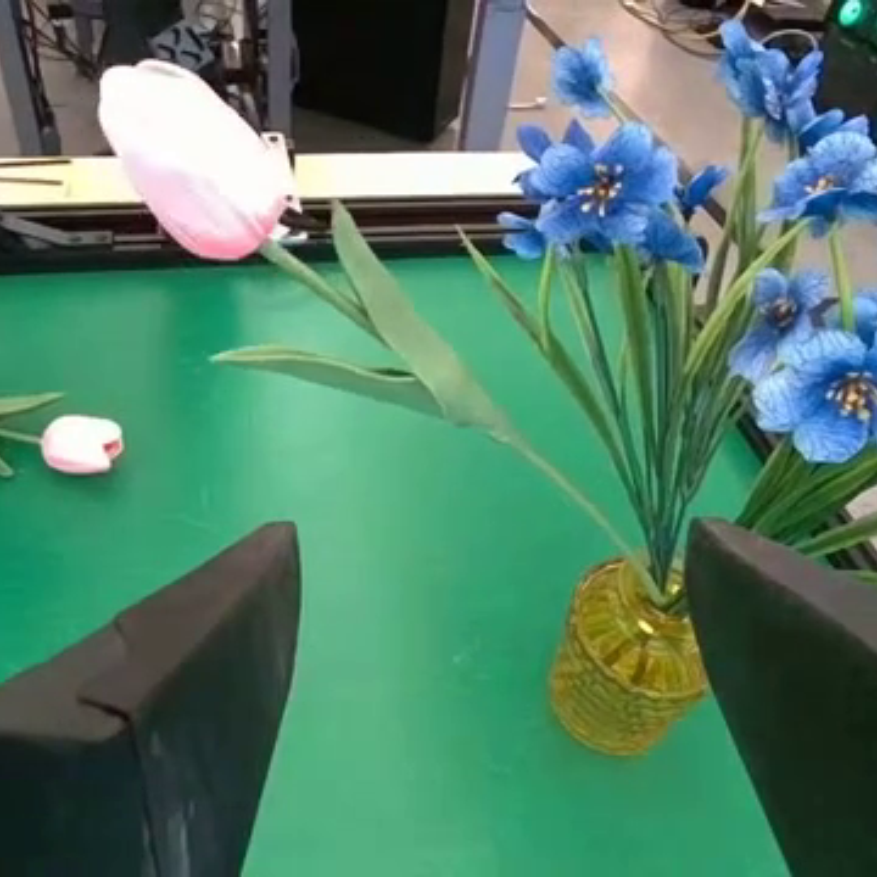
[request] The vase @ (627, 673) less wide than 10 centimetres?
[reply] yes
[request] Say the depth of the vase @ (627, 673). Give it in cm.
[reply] 32.9 centimetres
